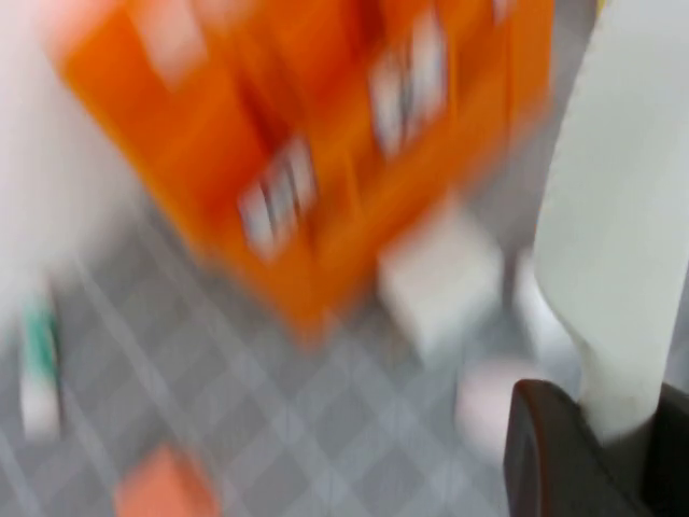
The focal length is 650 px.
the white knife located at 619,217 camera distance: 87mm.
camera-to-point at 116,189 distance: 476mm.
viewer distance to the point at 621,138: 84mm.
